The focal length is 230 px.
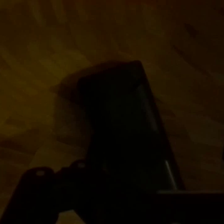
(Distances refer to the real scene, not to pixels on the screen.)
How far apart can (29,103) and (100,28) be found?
3.09 inches

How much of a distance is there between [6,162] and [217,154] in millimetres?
185

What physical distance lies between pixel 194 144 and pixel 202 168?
0.025 metres

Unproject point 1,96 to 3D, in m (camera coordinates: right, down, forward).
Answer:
(-0.075, -0.011, 0.160)

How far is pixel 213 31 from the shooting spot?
168 millimetres

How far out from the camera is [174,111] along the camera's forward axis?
222mm

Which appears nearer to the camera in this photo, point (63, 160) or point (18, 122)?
point (18, 122)

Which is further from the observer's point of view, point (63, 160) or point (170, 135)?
point (170, 135)

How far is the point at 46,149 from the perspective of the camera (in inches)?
7.81

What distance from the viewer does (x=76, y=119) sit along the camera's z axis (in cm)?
20.7

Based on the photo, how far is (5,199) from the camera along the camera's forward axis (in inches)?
6.79

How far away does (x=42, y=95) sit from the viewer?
0.185 metres

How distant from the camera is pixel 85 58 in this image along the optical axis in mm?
186

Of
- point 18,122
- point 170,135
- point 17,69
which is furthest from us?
point 170,135

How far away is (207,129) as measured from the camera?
216mm

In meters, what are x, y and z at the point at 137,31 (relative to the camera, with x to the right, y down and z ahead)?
(0.020, -0.063, 0.178)

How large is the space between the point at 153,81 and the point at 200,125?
0.064 m
